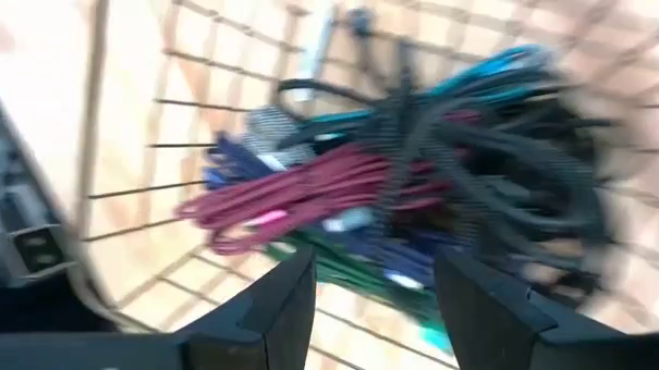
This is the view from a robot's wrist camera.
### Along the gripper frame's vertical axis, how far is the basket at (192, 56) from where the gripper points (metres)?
up 0.063

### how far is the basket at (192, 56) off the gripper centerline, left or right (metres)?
left 0.131

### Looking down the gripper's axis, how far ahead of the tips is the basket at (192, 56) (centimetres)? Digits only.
20.1

